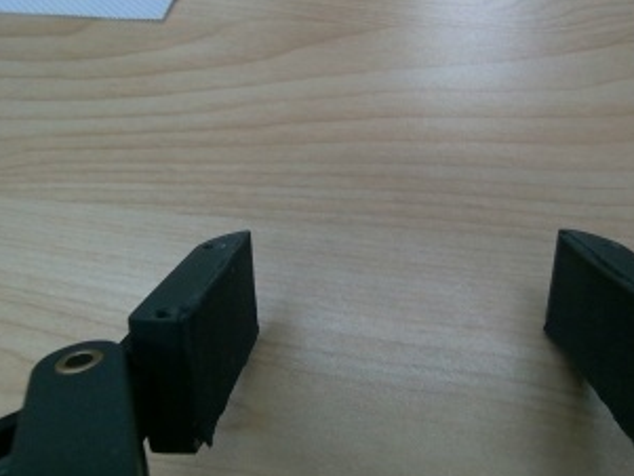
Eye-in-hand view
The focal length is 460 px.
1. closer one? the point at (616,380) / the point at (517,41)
point at (616,380)
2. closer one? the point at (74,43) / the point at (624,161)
point at (624,161)
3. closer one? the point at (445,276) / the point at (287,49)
point at (445,276)
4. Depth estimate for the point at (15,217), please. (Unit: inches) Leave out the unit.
5.5
